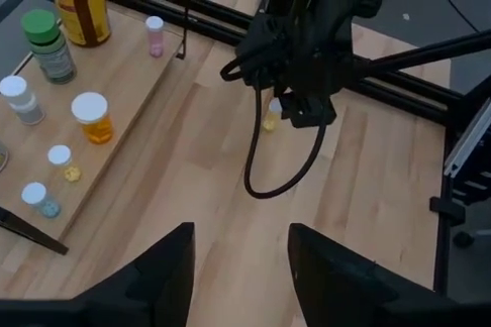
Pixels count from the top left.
Find the depth of the pale round cap at x=90, y=102.
[A] 0.829 m
[B] 0.422 m
[C] 0.215 m
Answer: [B] 0.422 m
would the pale round cap at x=90, y=102 be more than 0.02 m across
[A] No
[B] Yes
Answer: [B] Yes
